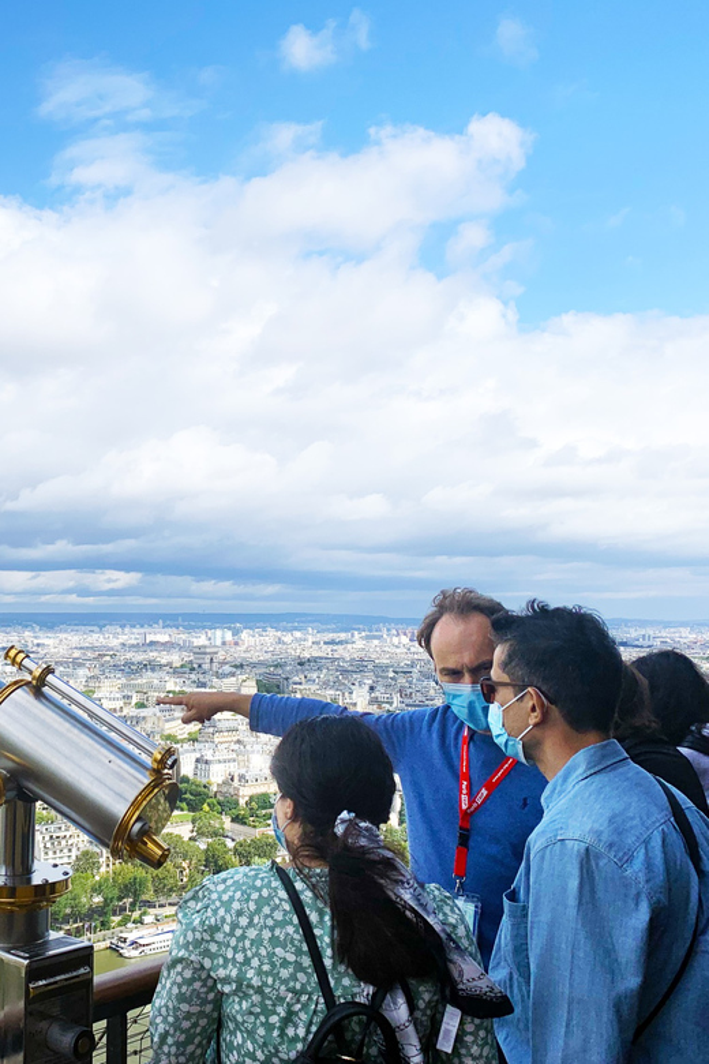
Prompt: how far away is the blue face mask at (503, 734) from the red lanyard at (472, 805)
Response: 33.6 centimetres or so.

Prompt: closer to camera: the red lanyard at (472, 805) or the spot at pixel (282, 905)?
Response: It looks like the spot at pixel (282, 905) is nearer.

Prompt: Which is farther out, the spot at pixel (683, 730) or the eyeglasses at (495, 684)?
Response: Farther: the spot at pixel (683, 730)

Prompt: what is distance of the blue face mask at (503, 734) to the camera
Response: 255.7 centimetres or so.

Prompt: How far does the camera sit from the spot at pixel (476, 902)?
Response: Approximately 272.4 centimetres.

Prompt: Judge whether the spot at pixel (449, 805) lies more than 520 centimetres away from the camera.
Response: No

